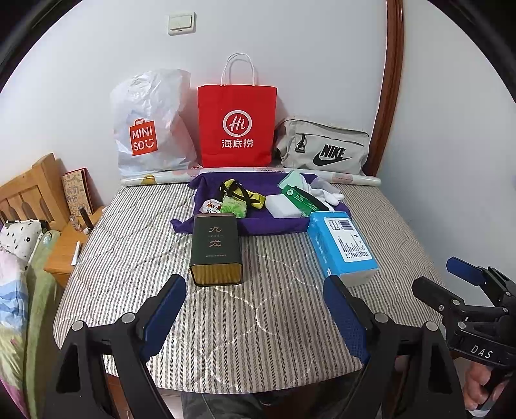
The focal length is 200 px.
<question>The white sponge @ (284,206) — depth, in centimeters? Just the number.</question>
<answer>44.0</answer>
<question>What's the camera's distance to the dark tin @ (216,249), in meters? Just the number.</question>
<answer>0.300</answer>
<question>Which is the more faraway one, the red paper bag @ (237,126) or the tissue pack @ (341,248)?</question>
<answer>red paper bag</answer>
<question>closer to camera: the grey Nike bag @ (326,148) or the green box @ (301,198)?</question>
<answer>green box</answer>
